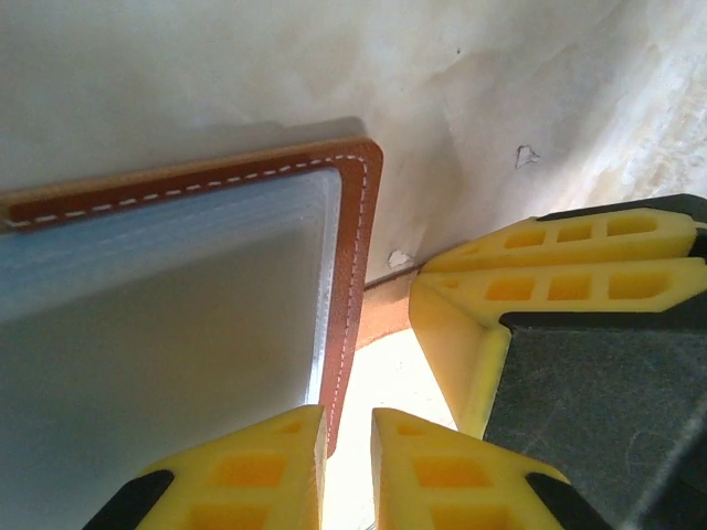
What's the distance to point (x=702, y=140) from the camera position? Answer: about 26.7 cm
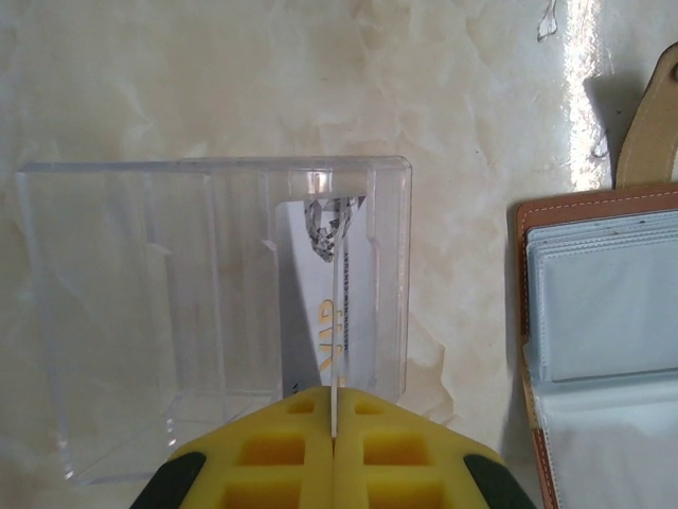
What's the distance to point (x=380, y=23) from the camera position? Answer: about 16.0 cm
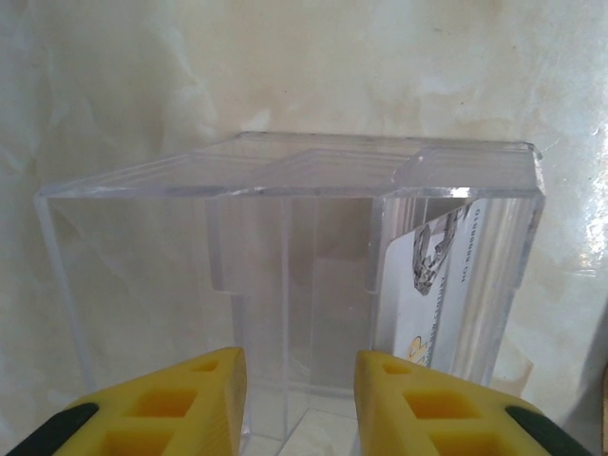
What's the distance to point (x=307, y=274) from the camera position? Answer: about 14.2 cm
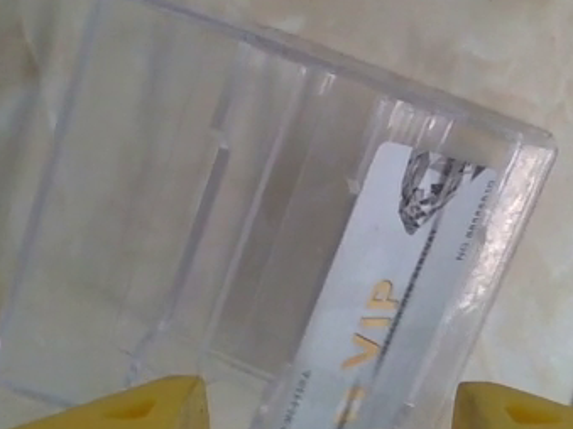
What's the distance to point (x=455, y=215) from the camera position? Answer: about 19.8 cm
